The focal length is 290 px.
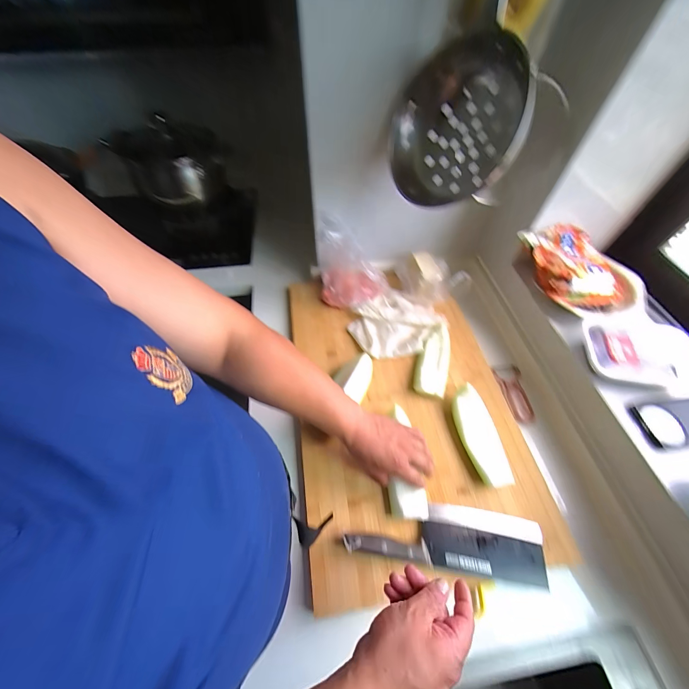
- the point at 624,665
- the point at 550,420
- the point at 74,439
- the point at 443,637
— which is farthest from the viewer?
the point at 550,420

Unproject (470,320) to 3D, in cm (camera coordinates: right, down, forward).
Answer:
(31.1, -5.9, 72.8)

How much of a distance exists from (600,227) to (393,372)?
1.694 ft

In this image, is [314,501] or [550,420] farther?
[550,420]

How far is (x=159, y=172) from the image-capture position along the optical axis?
723 millimetres

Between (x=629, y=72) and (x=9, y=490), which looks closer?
(x=9, y=490)

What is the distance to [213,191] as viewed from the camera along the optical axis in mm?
795

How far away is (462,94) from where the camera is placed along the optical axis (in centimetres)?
47.9

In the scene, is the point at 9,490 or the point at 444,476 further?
the point at 444,476

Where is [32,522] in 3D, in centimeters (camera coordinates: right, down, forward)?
(-14.2, 8.1, 13.5)

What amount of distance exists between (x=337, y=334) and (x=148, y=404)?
501 millimetres

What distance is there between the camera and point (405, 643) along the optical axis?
0.265 meters

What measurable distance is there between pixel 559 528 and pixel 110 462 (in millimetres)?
610

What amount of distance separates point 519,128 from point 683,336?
0.471 meters

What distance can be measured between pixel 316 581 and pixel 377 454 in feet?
0.647

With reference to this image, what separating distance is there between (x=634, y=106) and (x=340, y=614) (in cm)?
83.0

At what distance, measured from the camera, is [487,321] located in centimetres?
71.2

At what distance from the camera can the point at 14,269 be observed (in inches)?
5.70

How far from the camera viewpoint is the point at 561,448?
68.4 cm

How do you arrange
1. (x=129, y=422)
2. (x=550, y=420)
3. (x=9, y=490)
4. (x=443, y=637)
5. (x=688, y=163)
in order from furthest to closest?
(x=550, y=420)
(x=688, y=163)
(x=443, y=637)
(x=129, y=422)
(x=9, y=490)

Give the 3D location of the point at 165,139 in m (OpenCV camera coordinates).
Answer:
(-0.430, -0.494, 0.708)

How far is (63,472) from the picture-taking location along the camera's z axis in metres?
0.144

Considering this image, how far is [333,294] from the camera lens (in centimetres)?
68.5
